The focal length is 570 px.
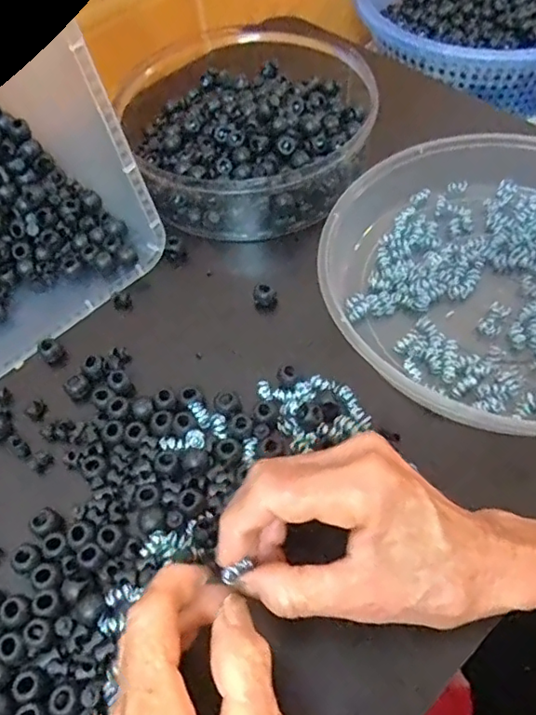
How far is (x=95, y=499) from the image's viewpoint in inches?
12.31

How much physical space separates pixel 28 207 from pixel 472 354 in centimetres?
31.8

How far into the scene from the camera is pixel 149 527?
0.987ft

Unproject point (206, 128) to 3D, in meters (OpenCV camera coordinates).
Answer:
(-0.050, -0.184, 0.458)

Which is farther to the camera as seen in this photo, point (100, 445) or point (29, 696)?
point (100, 445)

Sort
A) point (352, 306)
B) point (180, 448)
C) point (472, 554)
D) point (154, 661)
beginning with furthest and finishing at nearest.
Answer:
1. point (352, 306)
2. point (180, 448)
3. point (472, 554)
4. point (154, 661)

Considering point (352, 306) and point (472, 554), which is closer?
point (472, 554)

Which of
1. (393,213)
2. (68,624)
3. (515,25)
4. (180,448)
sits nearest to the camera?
(68,624)

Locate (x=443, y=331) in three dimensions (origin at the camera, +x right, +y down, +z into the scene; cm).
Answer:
(11.1, -1.6, 35.9)

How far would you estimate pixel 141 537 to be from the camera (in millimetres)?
299

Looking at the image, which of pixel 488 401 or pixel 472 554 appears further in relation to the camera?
pixel 488 401

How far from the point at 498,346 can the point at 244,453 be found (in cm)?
16.8

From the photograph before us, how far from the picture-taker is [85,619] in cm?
27.8

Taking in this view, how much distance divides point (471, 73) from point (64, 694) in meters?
0.607

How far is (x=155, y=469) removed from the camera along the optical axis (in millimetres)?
320

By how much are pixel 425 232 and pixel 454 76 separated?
0.267m

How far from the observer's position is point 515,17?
594 mm

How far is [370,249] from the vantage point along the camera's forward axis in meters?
0.405

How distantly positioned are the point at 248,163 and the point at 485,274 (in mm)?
185

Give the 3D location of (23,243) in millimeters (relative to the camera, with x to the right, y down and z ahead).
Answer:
(-174, -81, 406)

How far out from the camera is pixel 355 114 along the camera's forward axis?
457 mm

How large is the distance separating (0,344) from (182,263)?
0.456ft

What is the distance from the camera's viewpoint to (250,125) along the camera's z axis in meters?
0.422
